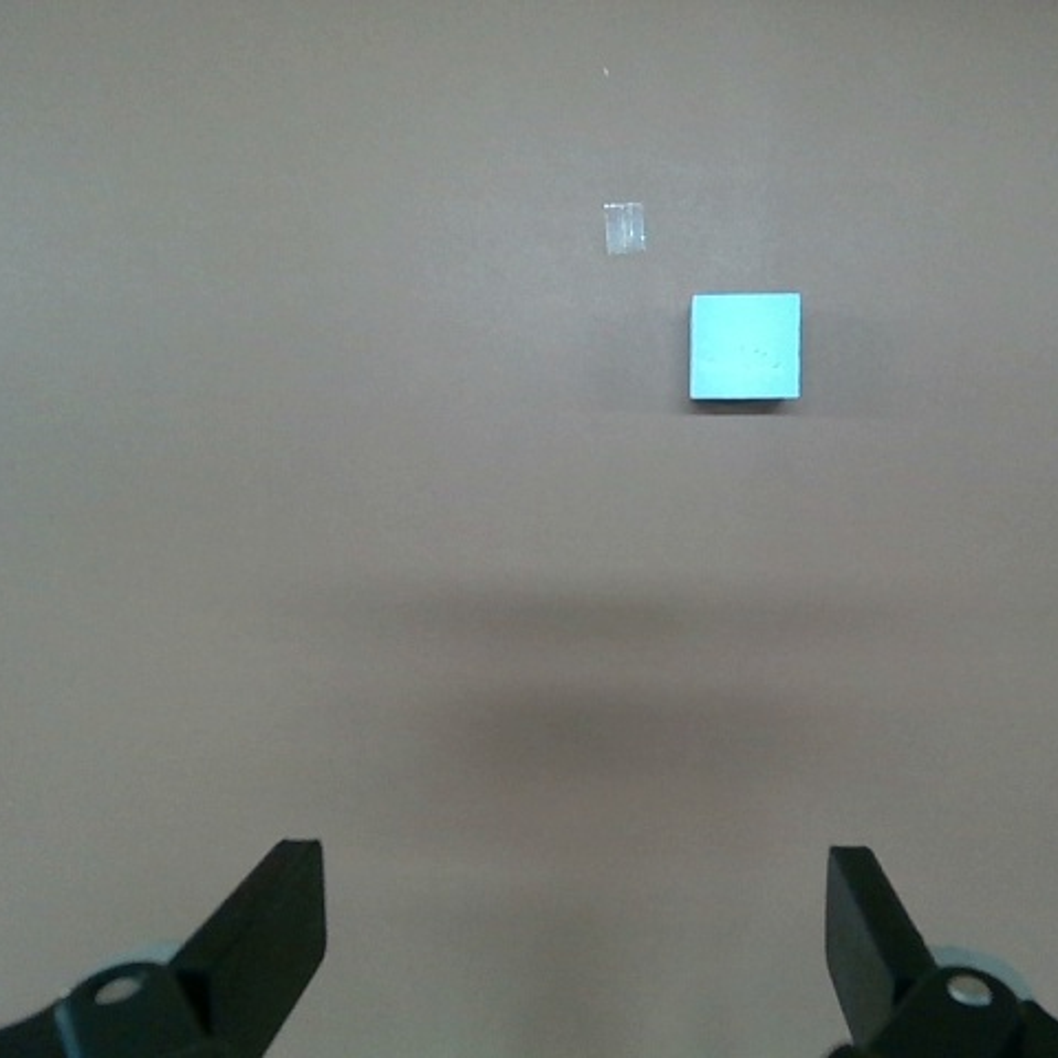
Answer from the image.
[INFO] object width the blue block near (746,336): 6.3 cm
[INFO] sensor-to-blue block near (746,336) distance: 50.0 cm
